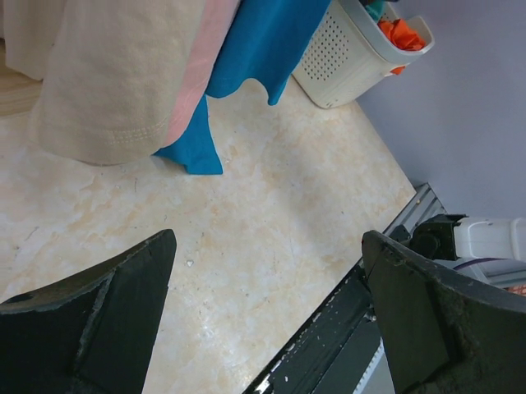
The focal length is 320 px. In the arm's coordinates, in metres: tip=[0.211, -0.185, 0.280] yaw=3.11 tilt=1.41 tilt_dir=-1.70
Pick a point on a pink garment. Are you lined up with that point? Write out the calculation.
Pink garment: pixel (219, 11)
Spot straight below the gripper: (145, 316)
Offset right in the picture ≈ -0.040 m, after correcting for the viewing angle (in raw pixels, the point is right of the landing spot)
Offset up in the picture ≈ 0.137 m
Picture right, in the arm's axes = (cos(yaw), sin(yaw)) = (cos(3.11), sin(3.11)) = (-1.000, 0.032)
Picture up, in the arm's axes = (-sin(yaw), cos(yaw)) = (-0.032, -1.000)
Move = offset right * picture right + offset up * picture up = -0.040 * (-1.000, 0.032) + 0.137 * (-0.032, -1.000) = (0.036, -0.138) m
Goal = tip + move = (0.211, -0.185) + (0.036, -0.138) = (0.247, -0.323) m
Distance to move = sqrt(0.036^2 + (-0.138)^2) = 0.143 m
Lined up (within 0.02 m)? 0.143 >= 0.02, so no
